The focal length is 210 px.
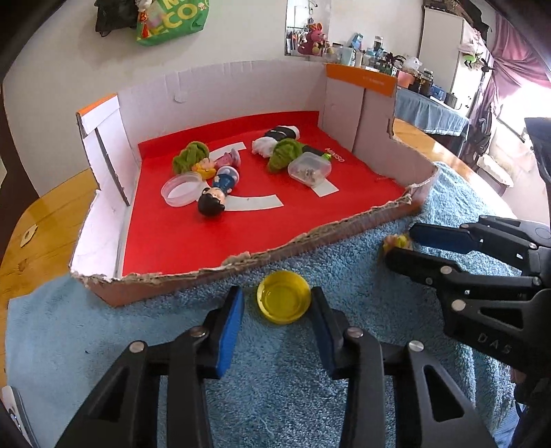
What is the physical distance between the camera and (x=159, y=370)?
6.1 cm

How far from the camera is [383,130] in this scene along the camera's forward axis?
182mm

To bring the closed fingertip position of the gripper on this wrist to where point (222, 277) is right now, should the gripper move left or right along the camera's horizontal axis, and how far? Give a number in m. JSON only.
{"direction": "left", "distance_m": 0.034}

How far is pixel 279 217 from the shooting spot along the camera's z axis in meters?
0.16

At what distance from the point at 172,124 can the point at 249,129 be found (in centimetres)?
10.3

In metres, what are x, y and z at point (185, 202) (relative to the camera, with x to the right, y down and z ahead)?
(-0.079, -0.031, 0.169)

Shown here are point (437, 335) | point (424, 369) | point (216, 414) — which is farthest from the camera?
point (437, 335)

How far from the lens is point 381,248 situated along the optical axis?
148 mm

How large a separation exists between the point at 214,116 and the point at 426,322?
301mm

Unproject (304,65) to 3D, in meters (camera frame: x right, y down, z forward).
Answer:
(0.037, -0.228, 0.206)

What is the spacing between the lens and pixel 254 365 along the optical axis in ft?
0.32

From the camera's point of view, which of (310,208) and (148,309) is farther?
(310,208)

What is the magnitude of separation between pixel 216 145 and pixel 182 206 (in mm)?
116

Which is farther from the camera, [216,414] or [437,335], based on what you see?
[437,335]

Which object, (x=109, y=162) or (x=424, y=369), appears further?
(x=109, y=162)

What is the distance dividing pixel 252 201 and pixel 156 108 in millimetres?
176

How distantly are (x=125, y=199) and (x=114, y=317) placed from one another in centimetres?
12.3

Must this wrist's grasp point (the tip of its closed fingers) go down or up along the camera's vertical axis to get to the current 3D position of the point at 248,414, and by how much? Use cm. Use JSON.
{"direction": "down", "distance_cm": 5.5}

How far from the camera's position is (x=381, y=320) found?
114mm

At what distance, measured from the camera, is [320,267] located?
138 mm

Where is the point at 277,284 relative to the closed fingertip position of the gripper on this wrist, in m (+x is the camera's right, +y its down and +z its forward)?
(0.001, -0.009, -0.011)

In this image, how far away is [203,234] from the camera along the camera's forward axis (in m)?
0.15

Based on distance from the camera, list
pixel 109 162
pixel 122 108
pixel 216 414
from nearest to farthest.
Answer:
pixel 216 414, pixel 109 162, pixel 122 108

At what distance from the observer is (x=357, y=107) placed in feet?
0.66

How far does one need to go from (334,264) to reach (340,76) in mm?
234

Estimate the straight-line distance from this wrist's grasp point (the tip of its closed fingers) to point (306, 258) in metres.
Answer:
0.03

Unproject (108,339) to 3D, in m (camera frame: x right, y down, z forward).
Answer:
(-0.112, 0.067, 0.096)
